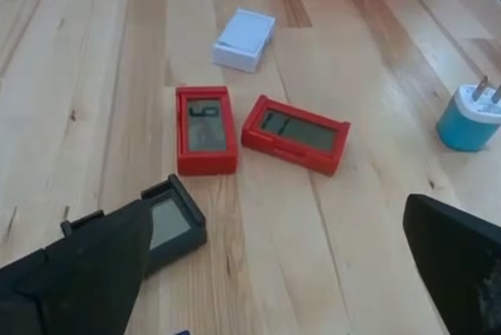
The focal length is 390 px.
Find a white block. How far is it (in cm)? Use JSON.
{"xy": [244, 39], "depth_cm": 30.5}
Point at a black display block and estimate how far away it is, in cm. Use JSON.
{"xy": [175, 220], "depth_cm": 19.7}
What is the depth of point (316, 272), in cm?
19.7
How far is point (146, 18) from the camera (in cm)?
34.2
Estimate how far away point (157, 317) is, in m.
0.18
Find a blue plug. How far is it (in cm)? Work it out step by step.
Location: (472, 117)
Endpoints: (455, 150), (491, 87)
Span in the image = sqrt((491 - 455)^2 + (150 - 87)^2) = 73 px
Actual span: about 4.6 cm
Depth = focal length * actual span / span in the image = 390 * 4.6 / 73 = 24.6 cm
